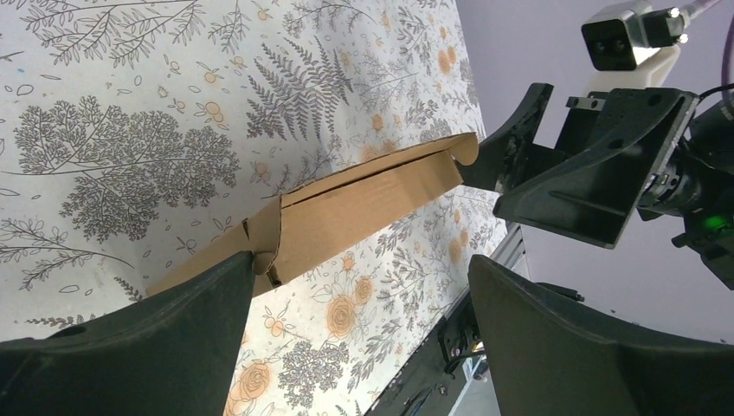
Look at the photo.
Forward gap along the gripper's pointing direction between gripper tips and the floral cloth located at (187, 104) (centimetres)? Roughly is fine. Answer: Roughly 15 centimetres ahead of the tips.
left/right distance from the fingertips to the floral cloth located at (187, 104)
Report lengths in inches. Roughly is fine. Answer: Close to 5 inches left.
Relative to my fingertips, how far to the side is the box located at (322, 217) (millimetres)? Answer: Best guess: 19 millimetres left.
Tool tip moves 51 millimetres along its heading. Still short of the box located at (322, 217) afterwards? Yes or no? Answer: no
